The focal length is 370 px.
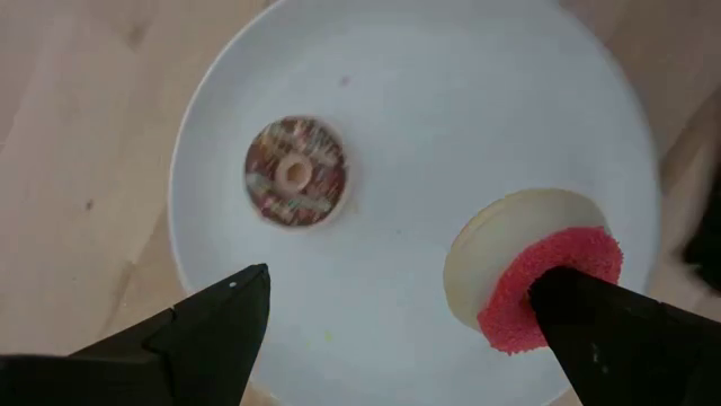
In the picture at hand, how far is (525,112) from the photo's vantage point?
152 millimetres

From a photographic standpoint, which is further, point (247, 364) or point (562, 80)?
point (562, 80)

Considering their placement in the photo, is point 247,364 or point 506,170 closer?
point 247,364

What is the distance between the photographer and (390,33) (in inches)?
6.08

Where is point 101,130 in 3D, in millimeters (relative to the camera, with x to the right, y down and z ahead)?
(-134, -39, 185)

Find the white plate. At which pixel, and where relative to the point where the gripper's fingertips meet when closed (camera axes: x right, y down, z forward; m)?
[452, 91], offset (0.028, -0.069, 0.048)

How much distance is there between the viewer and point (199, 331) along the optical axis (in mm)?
69

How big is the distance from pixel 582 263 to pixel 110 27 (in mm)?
225

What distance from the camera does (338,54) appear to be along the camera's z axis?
15.9cm

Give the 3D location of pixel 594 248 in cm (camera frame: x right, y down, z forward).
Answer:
(5.8, 1.1, 9.1)

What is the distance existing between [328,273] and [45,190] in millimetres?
161

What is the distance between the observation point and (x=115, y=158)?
18.6cm

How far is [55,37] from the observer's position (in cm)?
18.2

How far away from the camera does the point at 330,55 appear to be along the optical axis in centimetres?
15.9

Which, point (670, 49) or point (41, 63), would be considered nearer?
point (670, 49)

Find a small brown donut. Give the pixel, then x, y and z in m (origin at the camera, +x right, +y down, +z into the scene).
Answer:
(295, 170), at (-0.029, -0.015, 0.154)

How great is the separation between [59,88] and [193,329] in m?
0.191

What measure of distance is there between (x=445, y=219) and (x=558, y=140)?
5.7 cm

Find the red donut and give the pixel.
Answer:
(535, 271)

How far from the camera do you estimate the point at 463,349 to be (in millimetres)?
160
